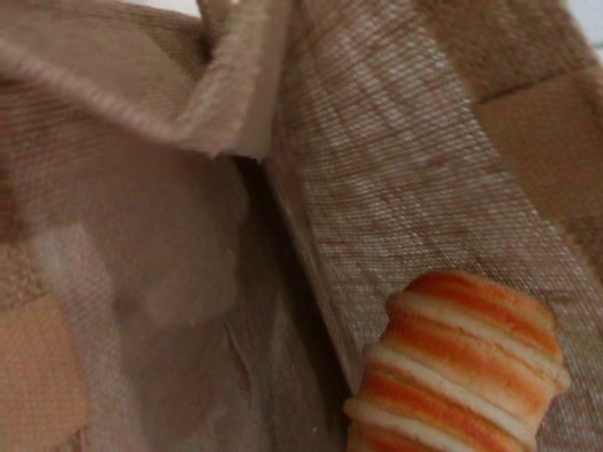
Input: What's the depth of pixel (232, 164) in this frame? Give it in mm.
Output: I'd say 287 millimetres.
